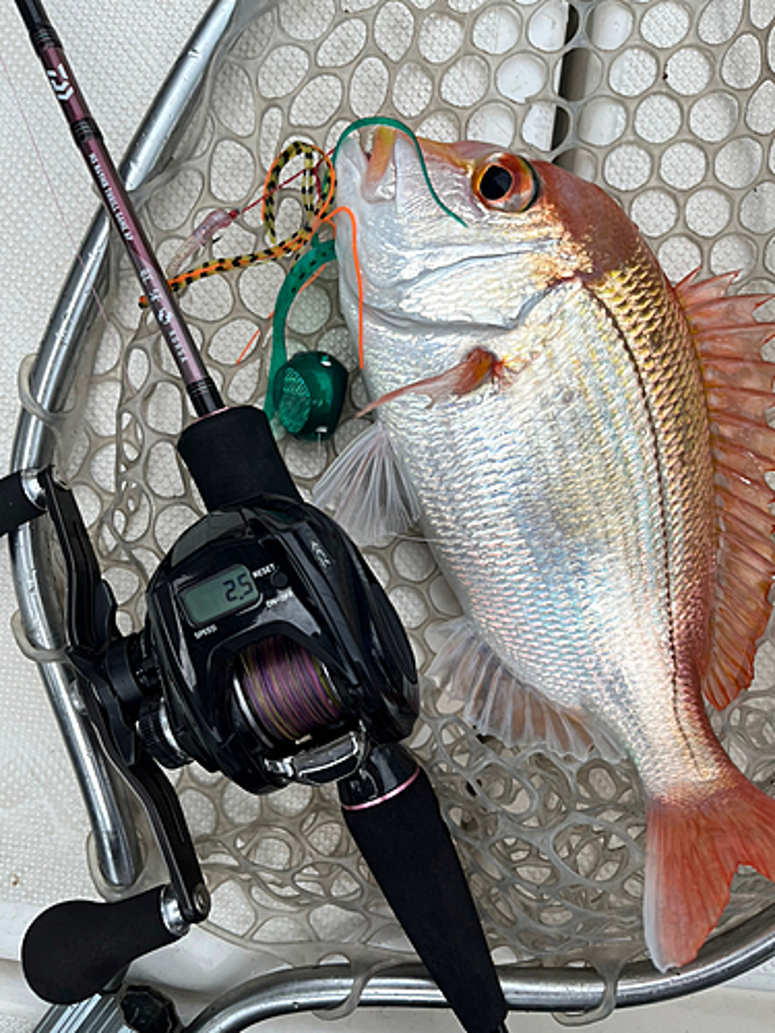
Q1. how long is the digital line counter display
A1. 2.2 cm.

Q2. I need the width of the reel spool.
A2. 2.9 cm.

